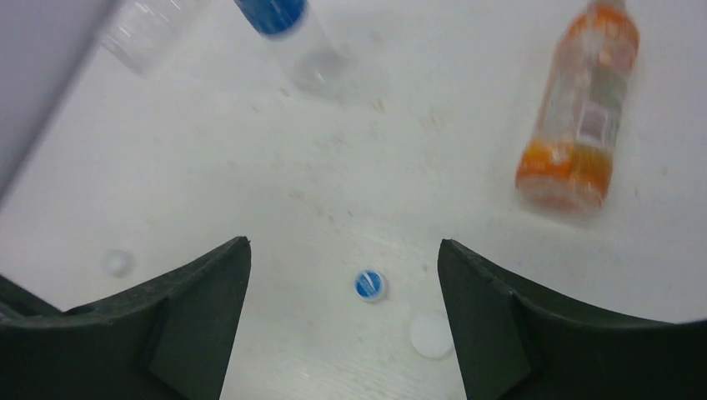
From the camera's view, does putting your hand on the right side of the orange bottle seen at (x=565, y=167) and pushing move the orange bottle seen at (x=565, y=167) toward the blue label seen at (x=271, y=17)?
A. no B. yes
B.

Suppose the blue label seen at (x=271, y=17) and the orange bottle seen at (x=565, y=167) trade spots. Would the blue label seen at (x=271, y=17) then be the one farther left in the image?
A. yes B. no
B.

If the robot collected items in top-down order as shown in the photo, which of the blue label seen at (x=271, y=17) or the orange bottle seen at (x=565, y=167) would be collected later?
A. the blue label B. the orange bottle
B.

